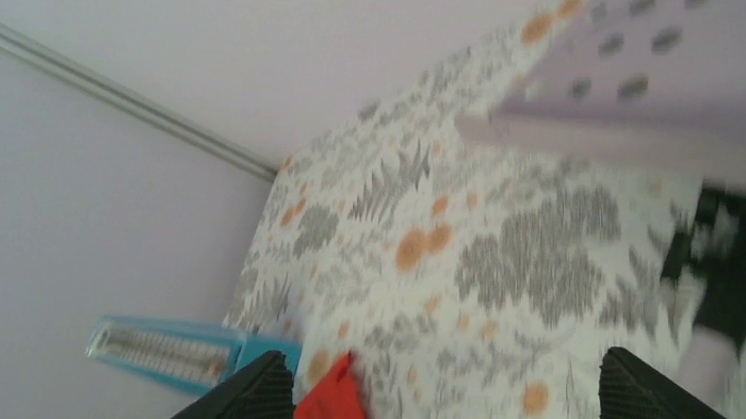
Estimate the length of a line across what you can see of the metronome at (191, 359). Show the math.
True size ≈ 7.4 cm
Edges: (187, 393), (196, 323)
Size in the image = √((196 − 187)² + (393 − 323)²) = 71 px
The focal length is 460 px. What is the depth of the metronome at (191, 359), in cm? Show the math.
Distance = focal length × true size / size in the image = 460 × 7.4 / 71 = 47.9 cm
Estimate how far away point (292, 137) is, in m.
0.824
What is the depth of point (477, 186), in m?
0.438
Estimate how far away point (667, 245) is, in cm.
28.3
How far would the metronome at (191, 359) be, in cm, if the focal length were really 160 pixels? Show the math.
Distance = focal length × true size / size in the image = 160 × 7.4 / 71 = 16.7 cm
